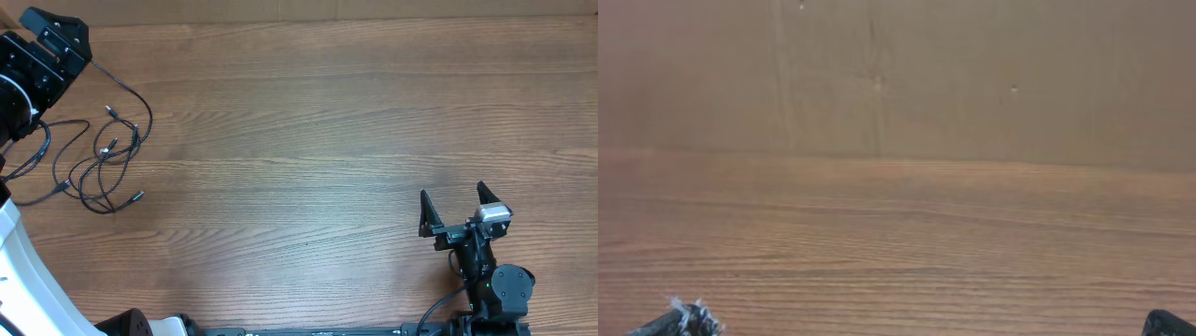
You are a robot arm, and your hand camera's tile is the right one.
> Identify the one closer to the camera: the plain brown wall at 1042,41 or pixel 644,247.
pixel 644,247
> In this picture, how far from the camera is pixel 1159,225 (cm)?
44.9
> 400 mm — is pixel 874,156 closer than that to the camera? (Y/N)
N.
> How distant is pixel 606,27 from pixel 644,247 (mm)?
400
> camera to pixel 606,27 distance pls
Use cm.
68.4
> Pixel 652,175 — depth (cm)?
64.7
